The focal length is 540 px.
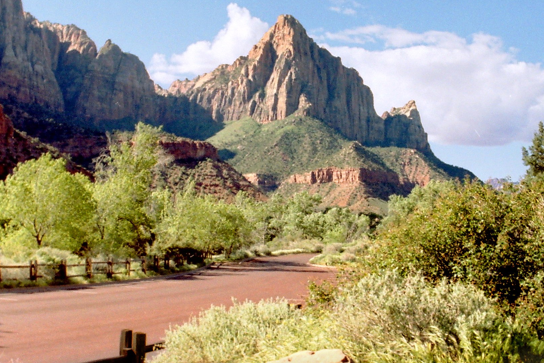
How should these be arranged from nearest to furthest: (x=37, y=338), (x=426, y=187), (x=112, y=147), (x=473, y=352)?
(x=473, y=352), (x=37, y=338), (x=112, y=147), (x=426, y=187)

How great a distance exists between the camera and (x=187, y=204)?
130ft

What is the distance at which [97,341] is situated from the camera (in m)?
11.0

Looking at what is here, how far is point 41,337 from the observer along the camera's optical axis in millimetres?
11182

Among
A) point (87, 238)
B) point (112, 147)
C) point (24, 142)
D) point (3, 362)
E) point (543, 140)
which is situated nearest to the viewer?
point (3, 362)

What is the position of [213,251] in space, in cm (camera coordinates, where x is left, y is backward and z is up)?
(572, -5178, -689)

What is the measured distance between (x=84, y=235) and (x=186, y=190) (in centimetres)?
1261

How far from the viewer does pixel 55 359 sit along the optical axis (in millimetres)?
9187

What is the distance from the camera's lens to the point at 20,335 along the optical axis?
444 inches

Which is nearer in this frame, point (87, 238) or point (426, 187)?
point (87, 238)

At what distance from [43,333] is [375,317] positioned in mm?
8538

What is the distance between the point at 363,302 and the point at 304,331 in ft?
2.59

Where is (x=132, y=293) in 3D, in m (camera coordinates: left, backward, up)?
(5.48, -20.73, -4.40)

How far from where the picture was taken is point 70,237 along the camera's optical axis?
27989 millimetres

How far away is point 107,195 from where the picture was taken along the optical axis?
30970 millimetres

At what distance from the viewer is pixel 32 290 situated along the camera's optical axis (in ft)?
66.7

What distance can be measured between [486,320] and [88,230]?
2725 centimetres

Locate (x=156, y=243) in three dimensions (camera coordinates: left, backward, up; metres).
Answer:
(7.70, -35.24, -4.12)

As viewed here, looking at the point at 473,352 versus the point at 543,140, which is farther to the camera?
the point at 543,140

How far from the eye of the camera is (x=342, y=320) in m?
6.15

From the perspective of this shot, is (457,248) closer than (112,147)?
Yes

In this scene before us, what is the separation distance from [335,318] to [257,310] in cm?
144

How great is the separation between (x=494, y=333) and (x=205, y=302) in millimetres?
13131
